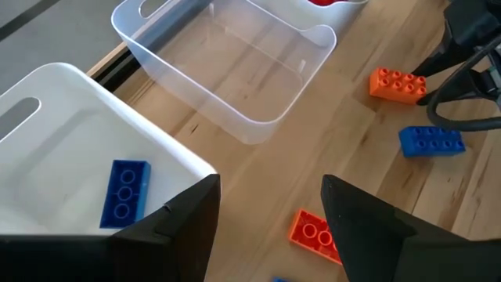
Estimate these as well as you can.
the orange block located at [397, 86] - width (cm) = 3.5
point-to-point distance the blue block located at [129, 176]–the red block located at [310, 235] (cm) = 18.4
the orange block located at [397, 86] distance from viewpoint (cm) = 30.9
